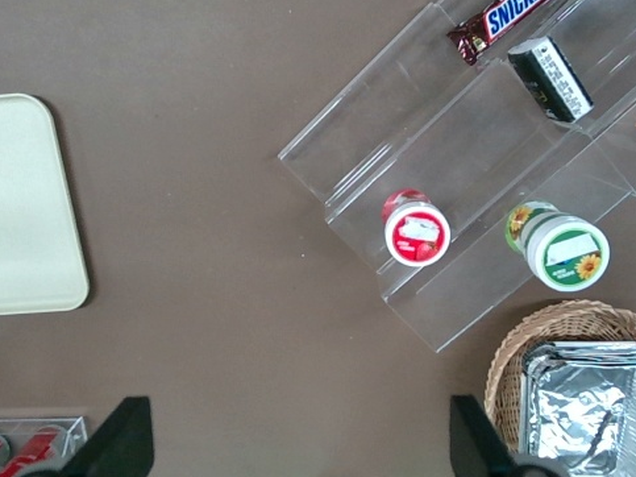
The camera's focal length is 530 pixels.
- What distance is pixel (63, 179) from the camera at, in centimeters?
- About 61.2 centimeters
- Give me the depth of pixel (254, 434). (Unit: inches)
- About 27.7 inches
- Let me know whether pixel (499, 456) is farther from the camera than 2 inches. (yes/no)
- Yes
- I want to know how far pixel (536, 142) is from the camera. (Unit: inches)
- About 22.5 inches
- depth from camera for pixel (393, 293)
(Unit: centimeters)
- About 58.5 centimeters
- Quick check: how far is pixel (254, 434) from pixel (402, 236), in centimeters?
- About 42.8 centimeters
